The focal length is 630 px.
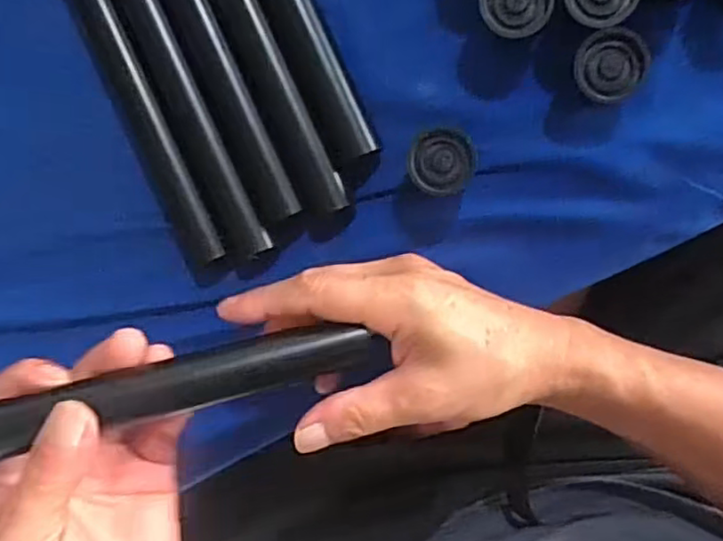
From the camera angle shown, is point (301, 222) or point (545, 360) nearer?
point (545, 360)

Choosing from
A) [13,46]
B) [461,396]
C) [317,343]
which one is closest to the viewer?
[461,396]

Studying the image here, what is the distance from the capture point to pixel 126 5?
1.153 ft

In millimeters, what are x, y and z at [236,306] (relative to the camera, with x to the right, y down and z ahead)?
(-55, 16, 292)

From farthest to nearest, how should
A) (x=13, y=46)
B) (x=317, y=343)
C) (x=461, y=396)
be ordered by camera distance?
(x=13, y=46), (x=317, y=343), (x=461, y=396)

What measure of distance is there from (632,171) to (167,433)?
10.60 inches

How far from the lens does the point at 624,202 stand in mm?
324

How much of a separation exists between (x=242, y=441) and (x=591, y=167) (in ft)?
0.903

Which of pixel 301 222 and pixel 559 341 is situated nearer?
pixel 559 341

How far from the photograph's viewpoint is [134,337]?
28.9cm

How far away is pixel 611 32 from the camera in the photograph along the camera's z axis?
0.287 metres

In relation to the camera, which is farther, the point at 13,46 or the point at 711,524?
the point at 13,46

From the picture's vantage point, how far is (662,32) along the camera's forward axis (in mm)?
308

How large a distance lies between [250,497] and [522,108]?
1.263 feet

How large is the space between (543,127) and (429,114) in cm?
6.2

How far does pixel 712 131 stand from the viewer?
310 mm

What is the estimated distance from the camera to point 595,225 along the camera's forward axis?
0.331m

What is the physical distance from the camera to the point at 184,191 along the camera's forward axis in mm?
360

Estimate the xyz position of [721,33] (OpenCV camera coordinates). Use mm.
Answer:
(184, -121, 302)

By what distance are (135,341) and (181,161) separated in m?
0.114

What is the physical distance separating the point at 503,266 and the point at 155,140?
20.6 centimetres

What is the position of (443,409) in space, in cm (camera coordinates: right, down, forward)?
(3.8, 6.3, 28.7)

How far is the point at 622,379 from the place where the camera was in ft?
0.957
